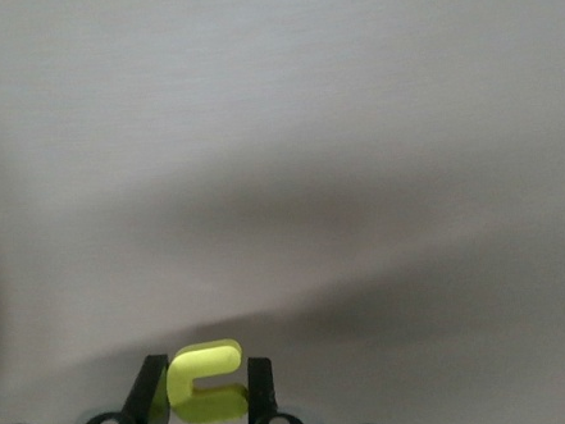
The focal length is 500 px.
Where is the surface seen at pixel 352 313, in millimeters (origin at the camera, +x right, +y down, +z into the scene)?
(26, 38, 193)

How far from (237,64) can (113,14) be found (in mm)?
49

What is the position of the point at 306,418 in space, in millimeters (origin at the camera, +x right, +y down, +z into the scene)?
(9, 80, 196)

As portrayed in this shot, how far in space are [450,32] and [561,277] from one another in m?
0.099

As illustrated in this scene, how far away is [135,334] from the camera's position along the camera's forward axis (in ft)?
0.631

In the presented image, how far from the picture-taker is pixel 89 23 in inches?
6.79

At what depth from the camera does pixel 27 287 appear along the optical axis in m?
0.187

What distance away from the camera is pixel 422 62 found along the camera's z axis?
7.03 inches

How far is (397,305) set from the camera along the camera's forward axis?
0.634 ft

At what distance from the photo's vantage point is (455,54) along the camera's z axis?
7.03 inches

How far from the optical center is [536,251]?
191 mm

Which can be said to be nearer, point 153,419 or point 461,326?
point 153,419

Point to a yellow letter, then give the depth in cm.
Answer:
(204, 361), 14.0 cm

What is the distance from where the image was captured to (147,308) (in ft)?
0.625

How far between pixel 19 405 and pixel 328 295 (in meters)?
0.133

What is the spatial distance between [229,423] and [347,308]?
0.219 feet

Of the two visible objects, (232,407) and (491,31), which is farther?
(491,31)

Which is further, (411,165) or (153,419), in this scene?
(411,165)
